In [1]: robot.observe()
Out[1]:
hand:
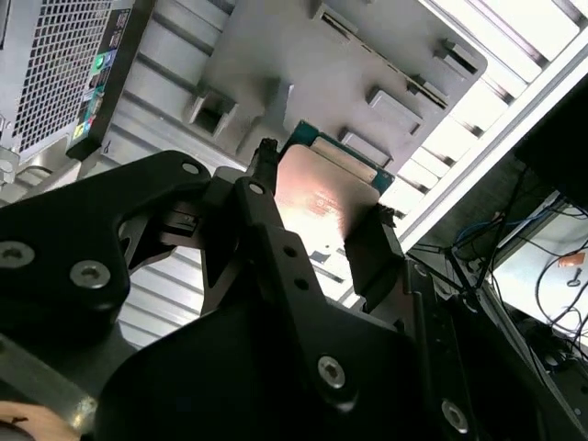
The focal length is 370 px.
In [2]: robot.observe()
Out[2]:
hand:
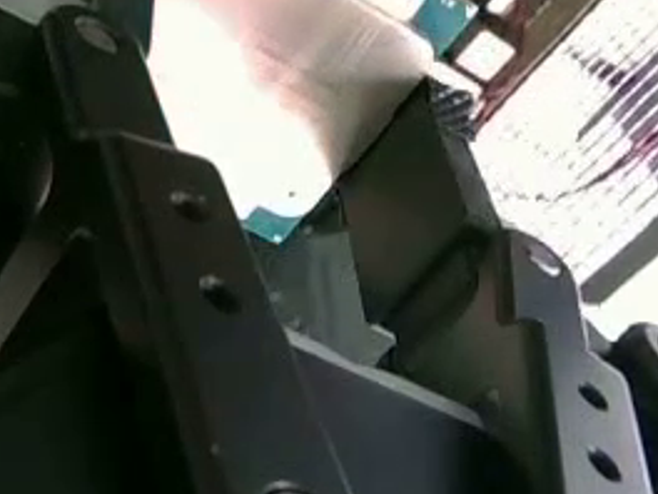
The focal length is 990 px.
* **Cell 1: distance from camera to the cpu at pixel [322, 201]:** 14.5 cm
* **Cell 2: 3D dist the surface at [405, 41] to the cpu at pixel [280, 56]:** 1.8 cm
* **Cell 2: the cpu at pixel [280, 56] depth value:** 14.1 cm
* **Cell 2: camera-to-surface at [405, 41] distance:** 14.2 cm
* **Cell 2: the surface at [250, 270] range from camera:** 8.4 cm
